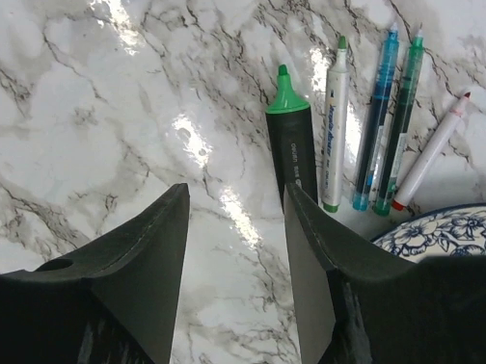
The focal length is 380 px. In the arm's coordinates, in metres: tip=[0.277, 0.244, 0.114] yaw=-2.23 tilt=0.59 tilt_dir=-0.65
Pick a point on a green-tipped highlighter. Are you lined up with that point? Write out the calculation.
Green-tipped highlighter: pixel (288, 116)
Where the gripper would land: (243, 130)
Offset right in the picture ≈ 0.027 m
Offset up in the picture ≈ 0.014 m
Picture right, in the arm's axes = (cos(yaw), sin(yaw)) = (cos(-2.23), sin(-2.23)) = (-0.612, -0.790)
Picture up, in the arm's axes = (-sin(yaw), cos(yaw)) = (0.790, -0.612)
Move = offset right * picture right + offset up * picture up = 0.027 * (-0.612, -0.790) + 0.014 * (0.790, -0.612) = (-0.005, -0.030) m
New position = tip + move = (0.277, 0.244) + (-0.005, -0.030) = (0.272, 0.214) m
Length of the move = sqrt((-0.005)^2 + (-0.030)^2) = 0.030 m
Lined up (within 0.02 m)? 0.030 >= 0.02, so no
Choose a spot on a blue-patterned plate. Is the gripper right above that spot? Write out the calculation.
Blue-patterned plate: pixel (468, 229)
Where the gripper would land: (243, 130)
Offset right in the picture ≈ 0.149 m
Offset up in the picture ≈ -0.067 m
Picture right, in the arm's axes = (cos(yaw), sin(yaw)) = (cos(-2.23), sin(-2.23)) = (-0.612, -0.790)
Picture up, in the arm's axes = (-sin(yaw), cos(yaw)) = (0.790, -0.612)
Move = offset right * picture right + offset up * picture up = 0.149 * (-0.612, -0.790) + (-0.067) * (0.790, -0.612) = (-0.144, -0.077) m
New position = tip + move = (0.277, 0.244) + (-0.144, -0.077) = (0.133, 0.167) m
Length of the move = sqrt((-0.144)^2 + (-0.077)^2) = 0.163 m
Lined up (within 0.02 m)? 0.163 >= 0.02, so no
